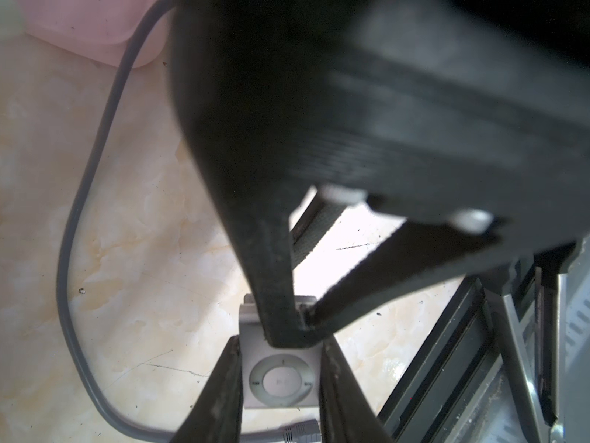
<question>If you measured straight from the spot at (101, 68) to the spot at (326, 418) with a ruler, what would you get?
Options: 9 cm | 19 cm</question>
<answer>19 cm</answer>
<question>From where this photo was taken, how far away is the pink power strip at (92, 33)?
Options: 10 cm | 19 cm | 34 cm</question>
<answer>10 cm</answer>
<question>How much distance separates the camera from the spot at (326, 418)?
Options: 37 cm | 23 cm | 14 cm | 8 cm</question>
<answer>8 cm</answer>
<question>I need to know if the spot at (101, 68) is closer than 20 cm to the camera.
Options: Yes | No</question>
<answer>Yes</answer>
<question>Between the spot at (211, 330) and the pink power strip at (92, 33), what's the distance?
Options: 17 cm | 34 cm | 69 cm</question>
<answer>17 cm</answer>
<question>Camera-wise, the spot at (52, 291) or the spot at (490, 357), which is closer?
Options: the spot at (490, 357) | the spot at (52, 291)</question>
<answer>the spot at (52, 291)</answer>
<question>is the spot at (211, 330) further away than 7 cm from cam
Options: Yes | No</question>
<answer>Yes</answer>
